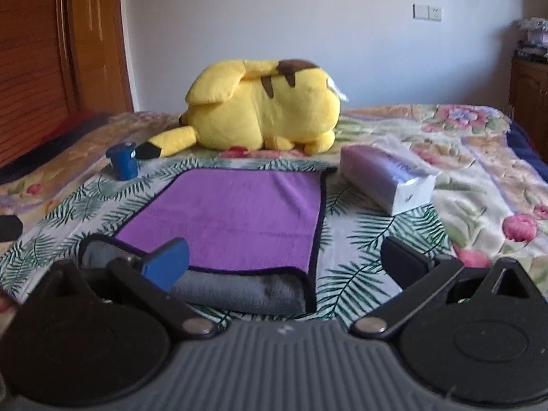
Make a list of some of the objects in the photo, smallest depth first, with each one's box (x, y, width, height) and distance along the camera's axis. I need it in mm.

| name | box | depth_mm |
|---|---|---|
| purple and gray towel | [115, 169, 210, 147] | 372 |
| purple tissue pack | [339, 142, 98, 74] | 389 |
| blue cup | [106, 142, 32, 38] | 519 |
| yellow plush toy | [136, 60, 210, 99] | 659 |
| wooden door | [511, 61, 36, 91] | 1123 |
| white wall socket | [429, 6, 13, 16] | 1297 |

